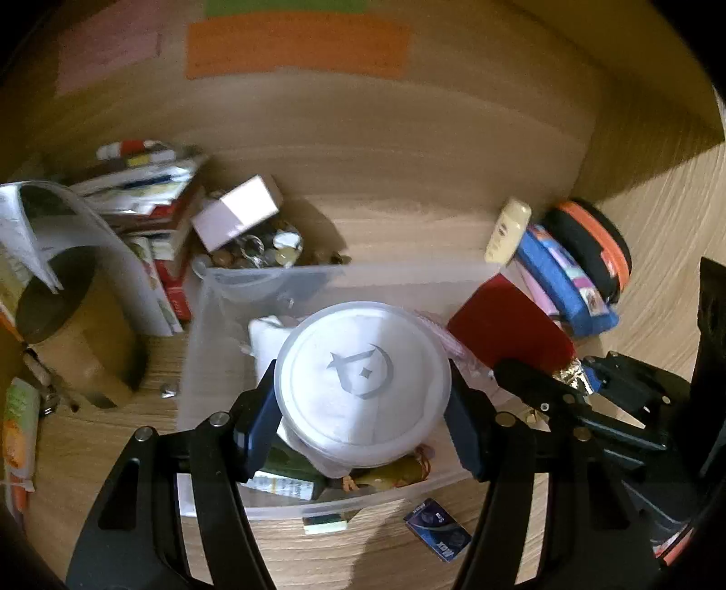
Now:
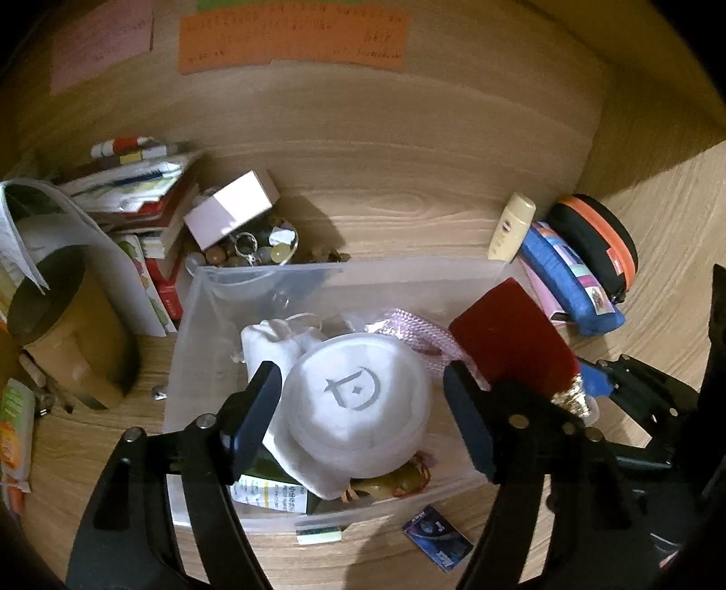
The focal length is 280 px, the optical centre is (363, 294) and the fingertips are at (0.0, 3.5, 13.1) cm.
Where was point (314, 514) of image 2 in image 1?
[319, 501]
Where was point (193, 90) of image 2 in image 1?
[199, 95]
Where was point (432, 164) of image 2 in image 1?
[430, 169]
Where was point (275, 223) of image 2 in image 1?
[279, 227]
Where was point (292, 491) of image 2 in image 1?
[299, 484]
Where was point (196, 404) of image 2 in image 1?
[205, 402]
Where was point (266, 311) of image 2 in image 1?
[271, 311]
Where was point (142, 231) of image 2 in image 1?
[152, 233]
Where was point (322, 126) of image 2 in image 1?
[325, 132]
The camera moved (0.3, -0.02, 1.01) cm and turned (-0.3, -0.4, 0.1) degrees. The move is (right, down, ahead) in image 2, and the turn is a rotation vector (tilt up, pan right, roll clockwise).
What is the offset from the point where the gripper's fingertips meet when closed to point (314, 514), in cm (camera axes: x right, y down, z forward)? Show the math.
Same point in image 1: (319, 501)
Lens distortion: too large to triangulate
Depth by eye ≈ 8.8 cm
Right of the camera ≈ -2.0 cm
Down from the camera ≈ 9.1 cm
From the fingertips = (right, down, depth) − fingertips = (-2.0, 9.1, 8.8) − (0.0, 3.5, 13.1) = (-2.0, 5.6, -4.3) cm
Between the fingers? no
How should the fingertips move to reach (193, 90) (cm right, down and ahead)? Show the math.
Same point in image 1: (199, 95)
Lens distortion: too large to triangulate
Depth by eye ≈ 16.4 cm
Right of the camera ≈ -15.3 cm
Down from the camera ≈ -18.3 cm
From the fingertips = (right, down, depth) − fingertips = (-15.3, -18.3, 16.4) − (0.0, 3.5, 13.1) = (-15.3, -21.8, 3.3) cm
Between the fingers? no
